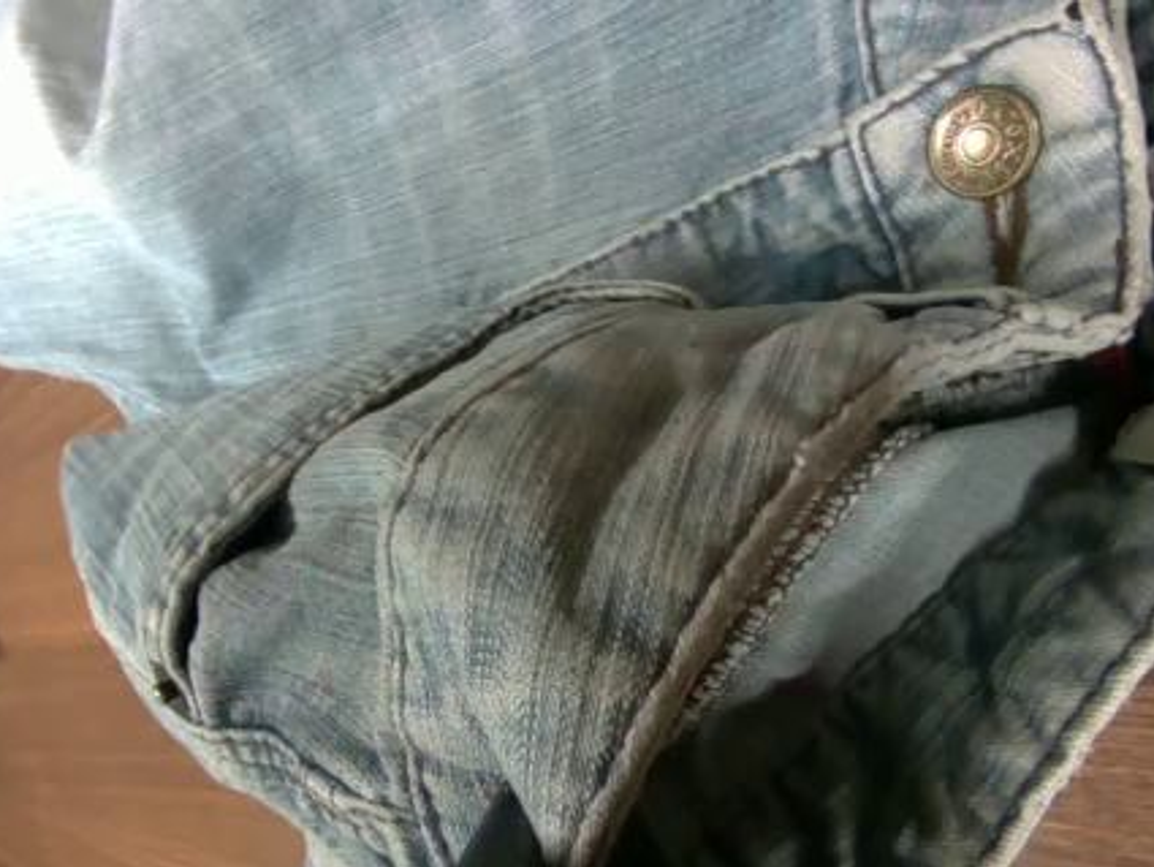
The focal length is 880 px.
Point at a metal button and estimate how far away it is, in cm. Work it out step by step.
Position in the image: (984, 142)
Edge pixels: (985, 85), (985, 199)
Apparent span = 199 − 85 = 114 px
Actual span ≈ 1.8 cm
Distance from the camera = focal length × actual span ÷ apparent span = 880 × 1.8 ÷ 114 = 13.9 cm
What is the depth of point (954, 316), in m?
0.138
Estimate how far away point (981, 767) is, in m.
0.140
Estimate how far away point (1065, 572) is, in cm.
14.5
